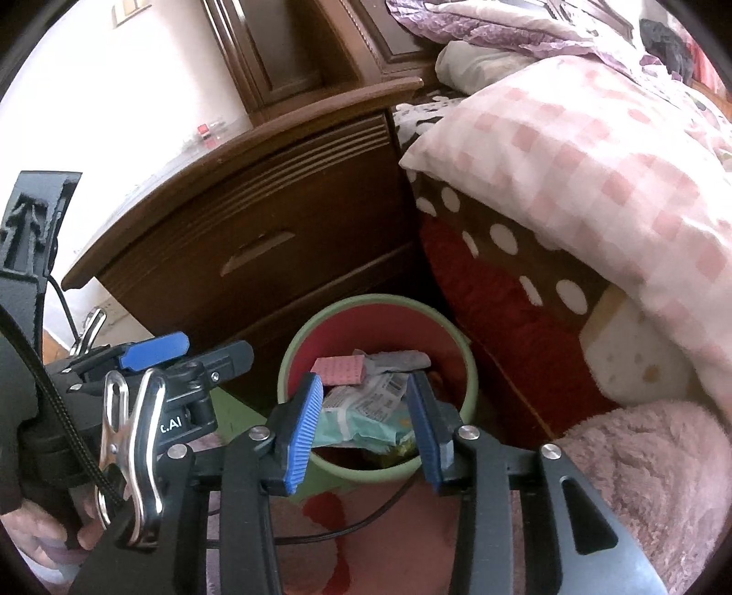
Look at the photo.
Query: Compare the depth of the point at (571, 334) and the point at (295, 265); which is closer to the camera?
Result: The point at (571, 334).
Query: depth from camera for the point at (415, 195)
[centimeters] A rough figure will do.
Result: 32 cm.
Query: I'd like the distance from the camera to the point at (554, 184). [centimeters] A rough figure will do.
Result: 12 cm.
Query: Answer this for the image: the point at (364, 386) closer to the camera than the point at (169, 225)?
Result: No.
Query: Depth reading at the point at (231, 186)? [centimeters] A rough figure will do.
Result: 24 cm.
